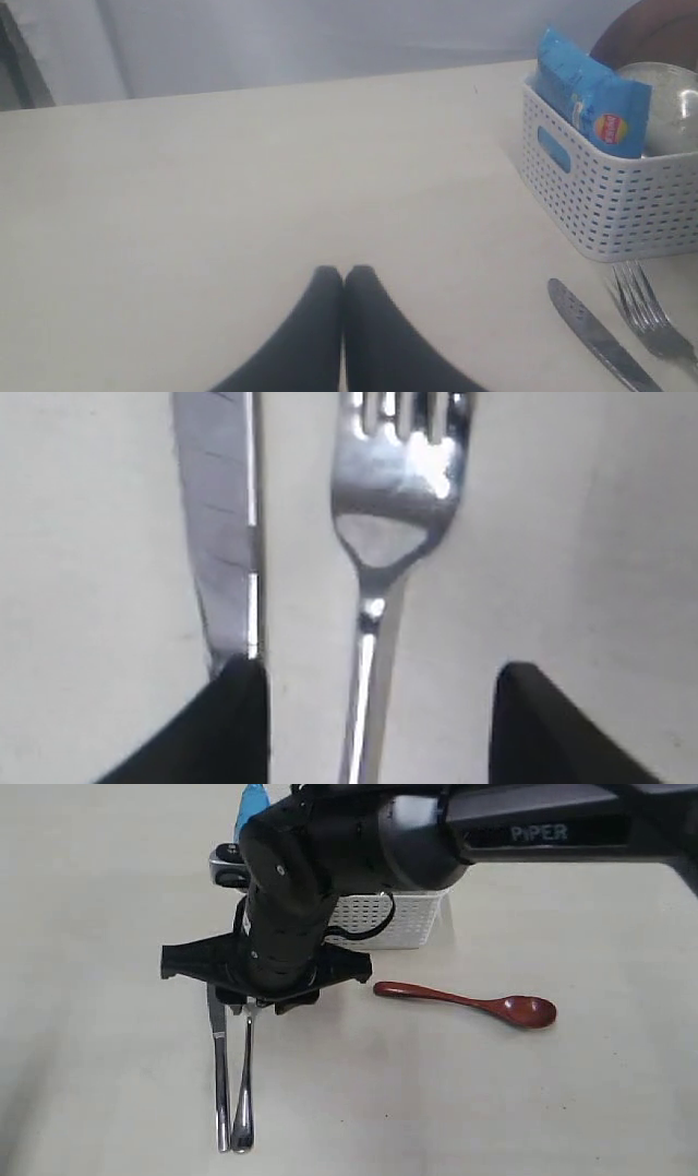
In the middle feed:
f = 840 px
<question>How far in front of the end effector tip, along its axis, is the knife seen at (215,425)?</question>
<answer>~61 mm</answer>
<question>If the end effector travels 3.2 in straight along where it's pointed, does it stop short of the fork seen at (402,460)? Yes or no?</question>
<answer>No</answer>
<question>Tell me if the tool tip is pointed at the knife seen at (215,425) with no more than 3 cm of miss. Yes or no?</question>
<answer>No</answer>
